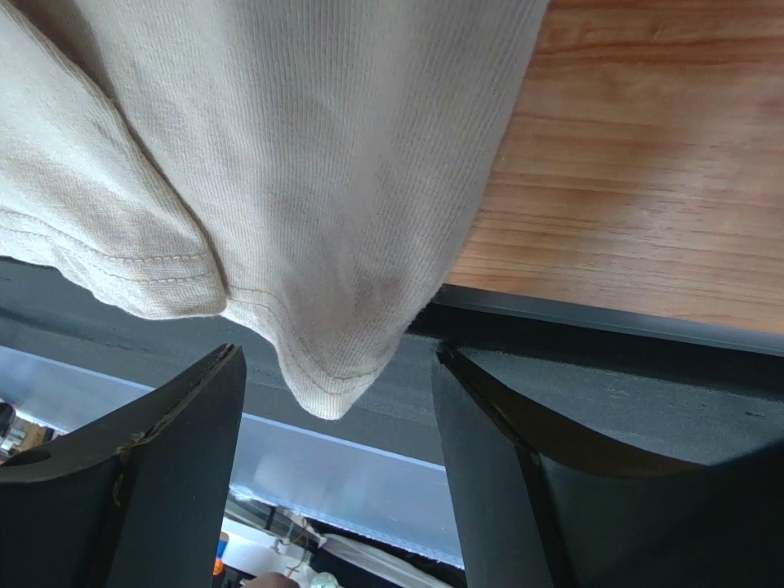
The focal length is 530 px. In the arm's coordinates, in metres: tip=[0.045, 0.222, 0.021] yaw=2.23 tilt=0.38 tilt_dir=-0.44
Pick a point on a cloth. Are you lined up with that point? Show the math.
Cloth: pixel (211, 152)
Going straight down, the gripper lands at: (335, 353)
Gap right in the picture ≈ -0.028 m
Gap up in the picture ≈ 0.062 m
Picture right, in the arm's axes = (cos(yaw), sin(yaw)) = (cos(2.23), sin(2.23)) = (-0.612, 0.790)
Picture up, in the arm's axes = (-sin(yaw), cos(yaw)) = (-0.790, -0.612)
Move = gap right × picture right + gap up × picture up = -0.028 × (-0.612, 0.790) + 0.062 × (-0.790, -0.612) = (-0.032, -0.060) m
New position = tip + move = (0.045, 0.222) + (-0.032, -0.060) = (0.013, 0.162) m
Length of the move = √((-0.032)² + (-0.060)²) = 0.068 m
Lined up (within 0.02 m)? 0.068 ≥ 0.02, so no
